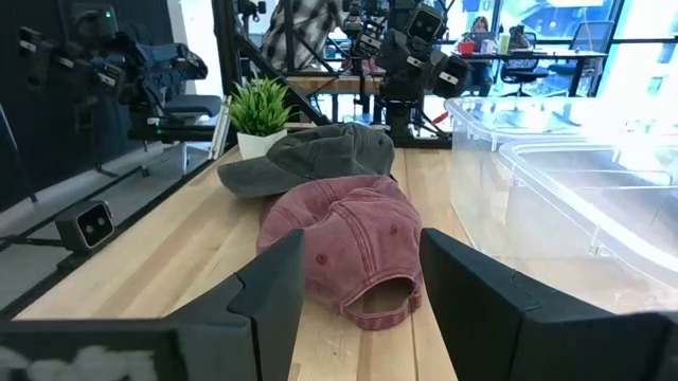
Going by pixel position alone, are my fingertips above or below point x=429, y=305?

In the image, the fingertips are above point x=429, y=305.

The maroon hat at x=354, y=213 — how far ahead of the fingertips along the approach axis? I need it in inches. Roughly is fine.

6 in ahead.

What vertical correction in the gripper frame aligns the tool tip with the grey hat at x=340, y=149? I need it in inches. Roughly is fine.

You'd move 2 in down.

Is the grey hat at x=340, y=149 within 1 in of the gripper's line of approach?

no

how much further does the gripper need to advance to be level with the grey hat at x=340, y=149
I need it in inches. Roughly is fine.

14 in in the pointing direction.

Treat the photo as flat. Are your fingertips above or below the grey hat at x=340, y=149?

In the photo, the fingertips are below the grey hat at x=340, y=149.

